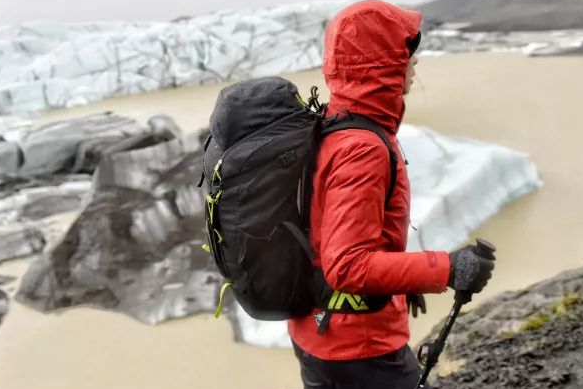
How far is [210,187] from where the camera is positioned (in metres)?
1.99

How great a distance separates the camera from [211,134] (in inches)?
83.0

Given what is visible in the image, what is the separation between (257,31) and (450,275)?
2426cm

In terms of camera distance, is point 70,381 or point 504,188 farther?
point 504,188

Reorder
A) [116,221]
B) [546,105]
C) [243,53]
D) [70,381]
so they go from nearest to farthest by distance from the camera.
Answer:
[70,381], [116,221], [546,105], [243,53]

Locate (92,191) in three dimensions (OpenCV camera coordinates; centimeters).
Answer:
(-332, -6, 1109)

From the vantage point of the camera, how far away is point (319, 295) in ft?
6.58

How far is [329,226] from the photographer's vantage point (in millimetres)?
1850

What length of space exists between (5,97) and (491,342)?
945 inches

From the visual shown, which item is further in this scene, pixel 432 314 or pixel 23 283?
pixel 23 283

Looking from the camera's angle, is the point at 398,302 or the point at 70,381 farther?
the point at 70,381

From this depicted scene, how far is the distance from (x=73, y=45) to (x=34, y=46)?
5.70 m

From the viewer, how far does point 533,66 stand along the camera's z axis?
20925mm

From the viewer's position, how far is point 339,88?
2035mm

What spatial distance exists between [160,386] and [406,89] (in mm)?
6576

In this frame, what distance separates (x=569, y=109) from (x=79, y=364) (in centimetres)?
1292

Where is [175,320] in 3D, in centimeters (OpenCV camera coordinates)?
(-153, 164, 889)

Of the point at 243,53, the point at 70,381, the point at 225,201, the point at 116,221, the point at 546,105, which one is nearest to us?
the point at 225,201

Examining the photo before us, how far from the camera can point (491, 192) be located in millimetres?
10544

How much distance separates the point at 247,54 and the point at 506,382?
22587 mm

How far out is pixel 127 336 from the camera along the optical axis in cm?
874

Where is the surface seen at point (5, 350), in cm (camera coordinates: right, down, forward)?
(-377, 204, 889)

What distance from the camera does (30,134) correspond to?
17.7m
